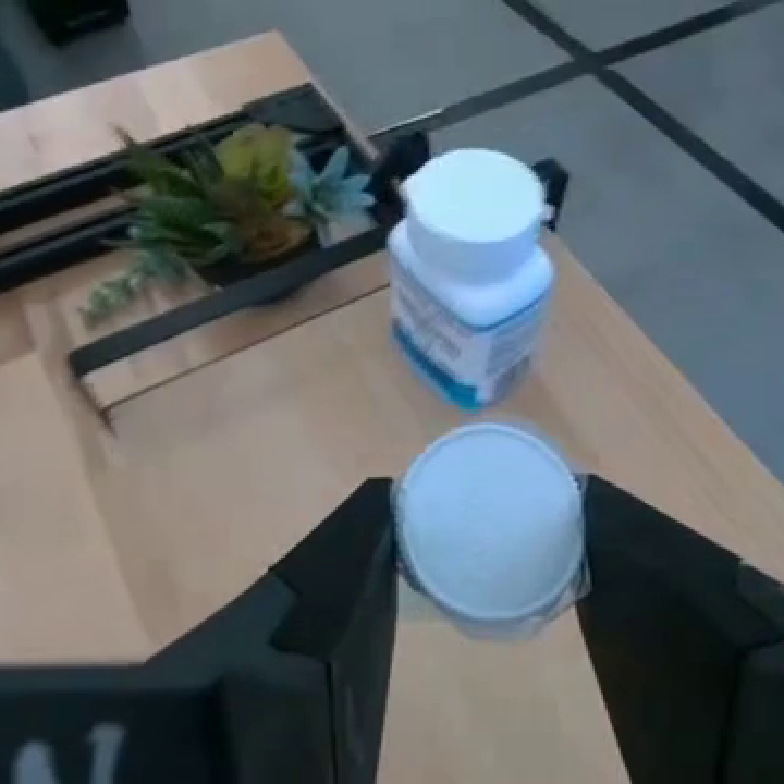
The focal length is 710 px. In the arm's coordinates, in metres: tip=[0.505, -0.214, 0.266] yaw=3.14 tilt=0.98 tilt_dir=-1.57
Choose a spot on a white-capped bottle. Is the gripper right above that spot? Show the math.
White-capped bottle: pixel (486, 523)
Going straight down, the gripper lands at: (490, 505)
Error right in the picture ≈ -0.002 m
Error up in the picture ≈ -0.011 m
Picture right, in the arm's axes = (cos(yaw), sin(yaw)) = (cos(3.14), sin(3.14)) = (-1.000, 0.002)
Picture up, in the arm's axes = (-sin(yaw), cos(yaw)) = (-0.002, -1.000)
Move = error right · picture right + error up · picture up = -0.002 · (-1.000, 0.002) + (-0.011) · (-0.002, -1.000) = (0.002, 0.011) m
New position = tip + move = (0.505, -0.214) + (0.002, 0.011) = (0.507, -0.203) m
Length of the move = √(0.002² + 0.011²) = 0.011 m
Lined up (within 0.02 m)? 0.011 < 0.02, so yes
